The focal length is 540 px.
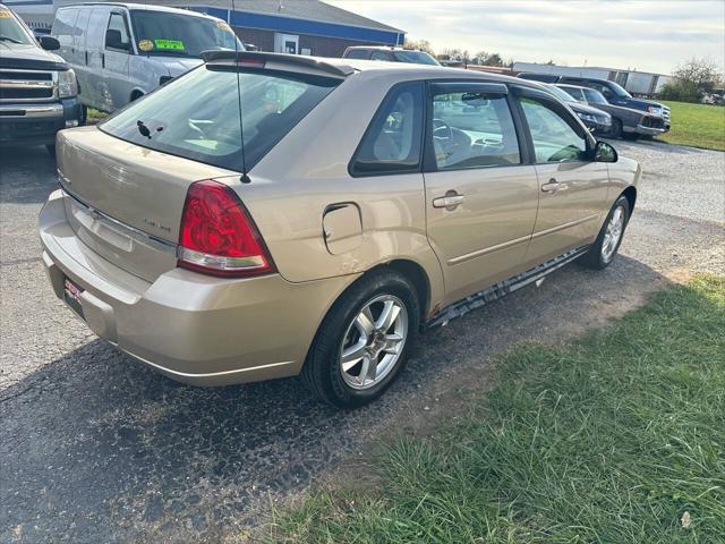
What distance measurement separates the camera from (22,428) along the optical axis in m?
2.55

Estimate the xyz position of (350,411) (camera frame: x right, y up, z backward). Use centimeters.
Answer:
(-6, -73, -284)

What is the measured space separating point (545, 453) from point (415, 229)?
4.02 feet

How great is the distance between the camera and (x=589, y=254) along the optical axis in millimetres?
5055

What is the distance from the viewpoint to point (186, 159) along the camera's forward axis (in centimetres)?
240

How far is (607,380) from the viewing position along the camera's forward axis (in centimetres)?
313

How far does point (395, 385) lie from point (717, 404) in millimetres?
1727

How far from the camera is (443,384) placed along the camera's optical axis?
3129mm

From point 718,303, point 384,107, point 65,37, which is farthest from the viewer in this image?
point 65,37

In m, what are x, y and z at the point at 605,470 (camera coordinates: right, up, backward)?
(1.08, -0.88, -2.42)

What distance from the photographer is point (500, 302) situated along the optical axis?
4328mm

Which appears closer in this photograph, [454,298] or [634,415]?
[634,415]

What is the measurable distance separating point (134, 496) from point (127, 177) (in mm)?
1336

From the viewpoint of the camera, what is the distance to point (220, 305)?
6.99 feet

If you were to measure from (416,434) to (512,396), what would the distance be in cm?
61

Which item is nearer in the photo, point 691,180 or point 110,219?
point 110,219

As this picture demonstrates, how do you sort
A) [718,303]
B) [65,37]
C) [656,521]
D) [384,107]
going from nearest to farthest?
[656,521] → [384,107] → [718,303] → [65,37]

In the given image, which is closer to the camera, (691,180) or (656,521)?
(656,521)

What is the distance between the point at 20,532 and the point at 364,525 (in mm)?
1285

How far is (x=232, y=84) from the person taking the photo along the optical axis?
9.52ft

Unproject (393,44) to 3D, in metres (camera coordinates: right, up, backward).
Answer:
(1.99, 14.52, -34.78)

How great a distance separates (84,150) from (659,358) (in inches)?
137

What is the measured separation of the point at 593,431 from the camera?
2.67 meters
